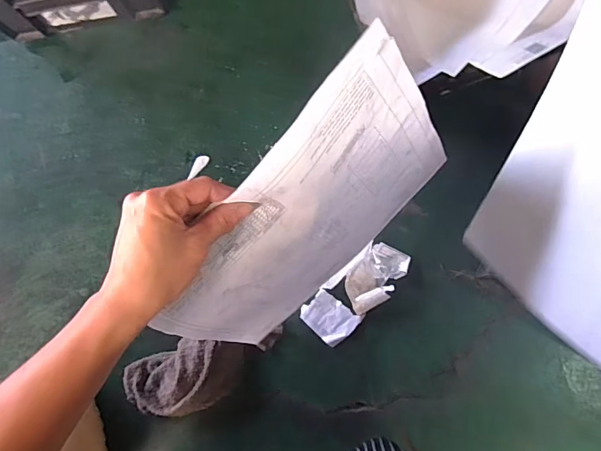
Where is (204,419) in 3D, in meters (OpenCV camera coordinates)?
(-0.133, 0.268, 0.611)

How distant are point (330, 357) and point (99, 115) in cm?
49.3

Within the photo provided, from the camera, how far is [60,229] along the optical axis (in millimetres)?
646

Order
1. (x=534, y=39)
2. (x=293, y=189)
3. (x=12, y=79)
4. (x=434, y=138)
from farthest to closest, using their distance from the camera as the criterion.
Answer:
(x=12, y=79), (x=534, y=39), (x=434, y=138), (x=293, y=189)

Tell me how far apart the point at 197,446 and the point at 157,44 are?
1.922 ft

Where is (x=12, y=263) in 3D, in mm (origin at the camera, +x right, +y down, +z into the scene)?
(-418, 55, 642)

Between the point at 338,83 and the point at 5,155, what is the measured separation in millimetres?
576

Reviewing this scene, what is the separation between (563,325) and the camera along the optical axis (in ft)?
1.20

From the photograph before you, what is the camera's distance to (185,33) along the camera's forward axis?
26.30 inches

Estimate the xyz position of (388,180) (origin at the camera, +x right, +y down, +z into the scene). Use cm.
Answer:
(8.5, -4.4, 42.8)

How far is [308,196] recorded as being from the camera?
351mm

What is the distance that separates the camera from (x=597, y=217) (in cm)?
35.3

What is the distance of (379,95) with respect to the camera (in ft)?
1.13

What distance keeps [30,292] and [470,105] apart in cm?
67.9

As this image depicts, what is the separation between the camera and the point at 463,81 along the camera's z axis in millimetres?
594

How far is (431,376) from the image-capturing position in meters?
0.59

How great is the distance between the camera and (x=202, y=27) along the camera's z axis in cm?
66.8

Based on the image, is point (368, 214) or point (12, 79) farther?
point (12, 79)

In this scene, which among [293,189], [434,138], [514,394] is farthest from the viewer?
[514,394]

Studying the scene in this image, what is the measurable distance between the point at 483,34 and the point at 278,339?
0.47 meters

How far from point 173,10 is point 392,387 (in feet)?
2.08

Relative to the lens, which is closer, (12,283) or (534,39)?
(534,39)

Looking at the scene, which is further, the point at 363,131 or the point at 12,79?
the point at 12,79
